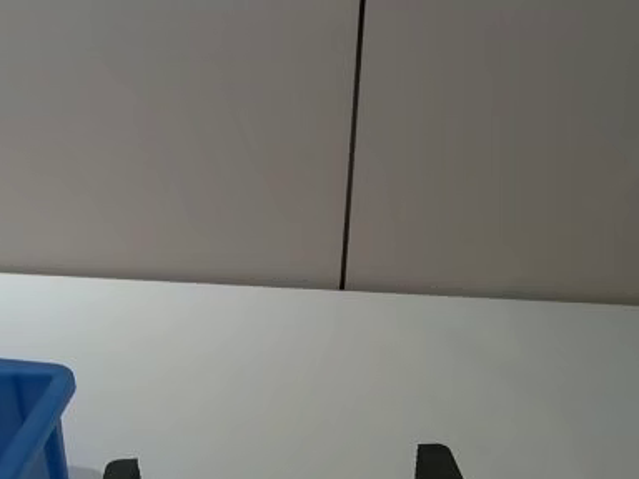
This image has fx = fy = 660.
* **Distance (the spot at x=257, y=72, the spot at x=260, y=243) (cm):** 14
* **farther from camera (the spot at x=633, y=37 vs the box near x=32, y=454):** spot at x=633, y=37
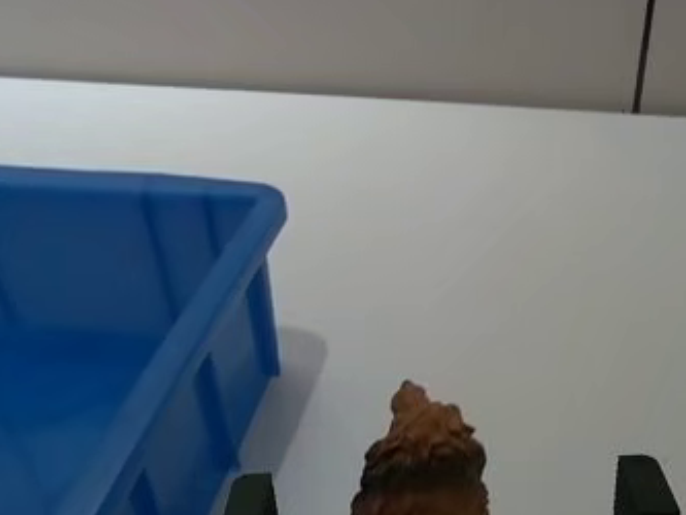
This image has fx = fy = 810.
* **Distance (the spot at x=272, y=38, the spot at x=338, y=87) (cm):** 5
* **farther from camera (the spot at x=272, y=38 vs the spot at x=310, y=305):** spot at x=272, y=38
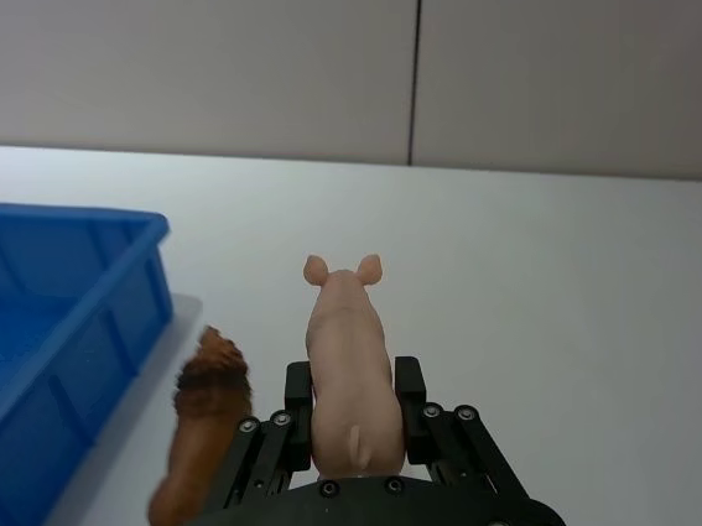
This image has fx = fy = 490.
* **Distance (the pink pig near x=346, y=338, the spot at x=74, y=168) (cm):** 49
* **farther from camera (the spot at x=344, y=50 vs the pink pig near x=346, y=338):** spot at x=344, y=50
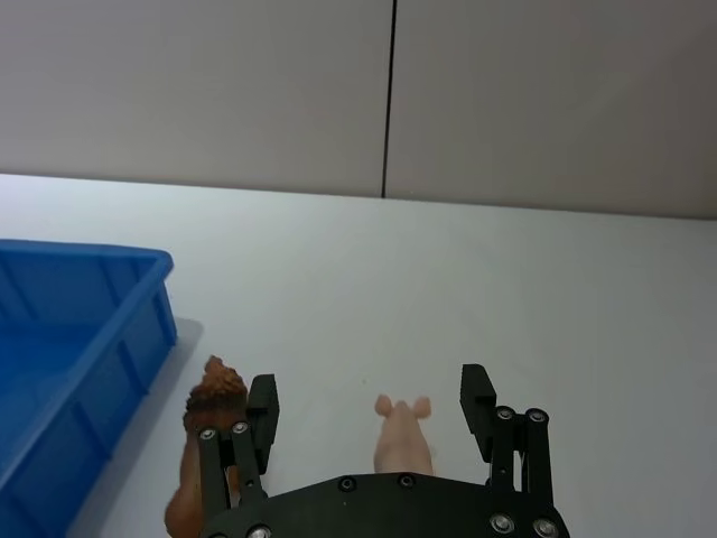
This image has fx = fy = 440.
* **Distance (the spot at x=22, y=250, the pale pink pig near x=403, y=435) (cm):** 29
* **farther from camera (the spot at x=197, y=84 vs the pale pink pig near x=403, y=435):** spot at x=197, y=84
